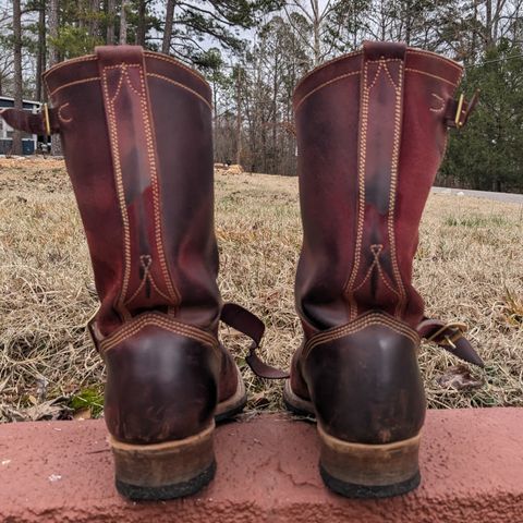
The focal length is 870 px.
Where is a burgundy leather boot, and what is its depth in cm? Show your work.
Location: (369, 258)
Opposite edges: (356, 494), (376, 43)
Apparent size = sqrt((376 - 356)^2 + (494 - 43)^2) = 451 px
Real size ≈ 29.8 cm
Depth = focal length * real size / apparent size = 870 * 29.8 / 451 = 57.5 cm
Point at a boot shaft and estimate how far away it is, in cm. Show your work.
Location: (141, 181)
Opposite edges: (114, 48), (169, 314)
Apparent size = sqrt((169 - 114)^2 + (314 - 48)^2) = 272 px
Real size ≈ 17.7 cm
Depth = focal length * real size / apparent size = 870 * 17.7 / 272 = 56.6 cm
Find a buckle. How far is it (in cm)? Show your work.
Location: (451, 336)
Opposite edges: (427, 340), (466, 326)
Apparent size = sqrt((466 - 427)^2 + (340 - 326)^2) = 41 px
Real size ≈ 3.0 cm
Depth = focal length * real size / apparent size = 870 * 3.0 / 41 = 63.7 cm
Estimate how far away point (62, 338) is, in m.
0.833
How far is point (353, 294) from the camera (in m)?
0.580
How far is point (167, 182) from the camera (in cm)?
56.8
